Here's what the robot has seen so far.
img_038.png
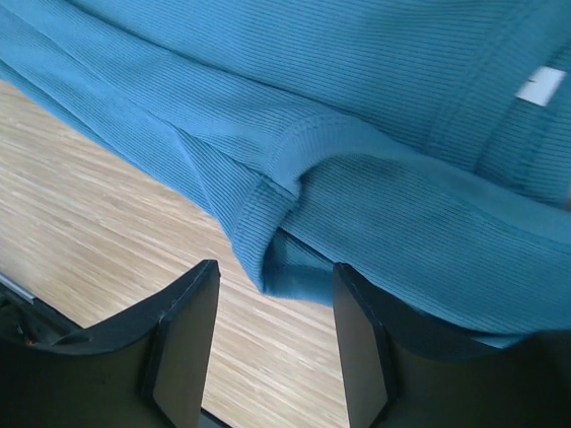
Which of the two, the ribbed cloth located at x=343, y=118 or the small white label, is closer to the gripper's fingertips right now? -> the ribbed cloth
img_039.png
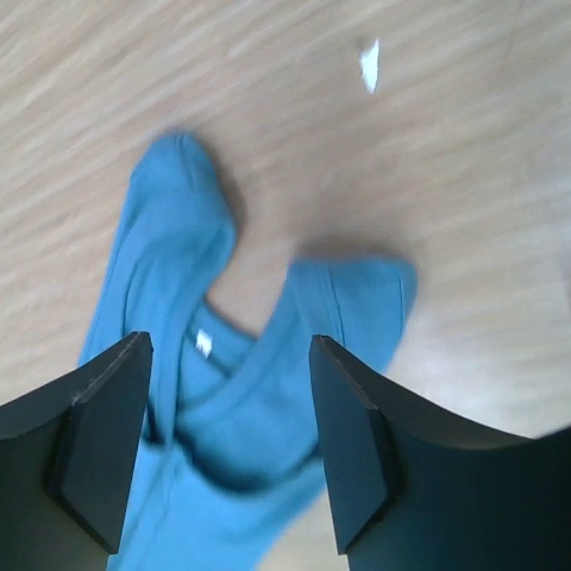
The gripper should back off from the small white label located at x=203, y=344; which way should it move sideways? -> right
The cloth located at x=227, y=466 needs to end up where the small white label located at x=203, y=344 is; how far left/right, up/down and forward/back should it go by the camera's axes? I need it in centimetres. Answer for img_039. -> left: 1.5 centimetres, up: 7.9 centimetres, back: 0.3 centimetres
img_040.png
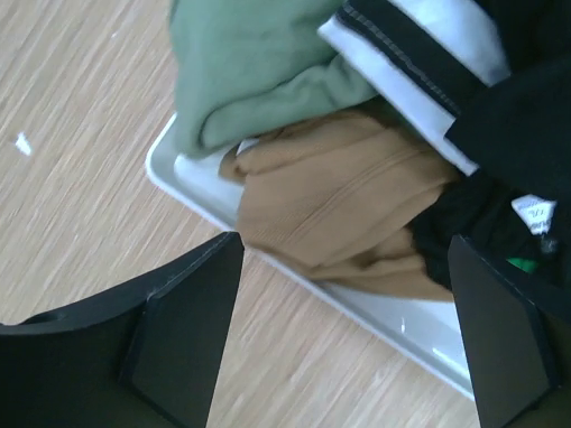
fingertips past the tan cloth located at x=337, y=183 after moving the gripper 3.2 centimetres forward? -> no
